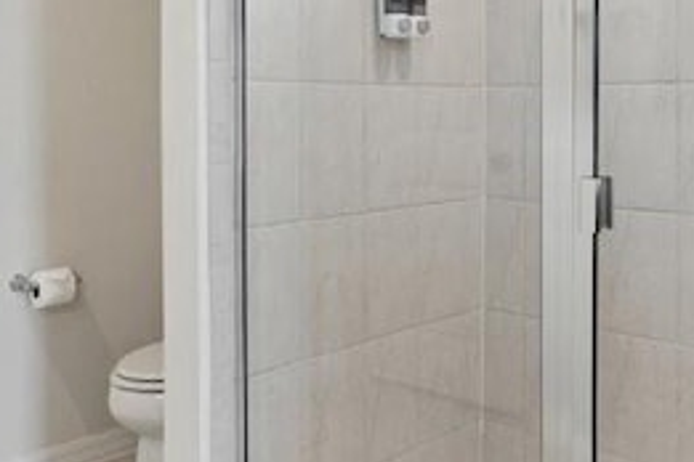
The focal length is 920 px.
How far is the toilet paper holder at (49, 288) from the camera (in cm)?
269.5
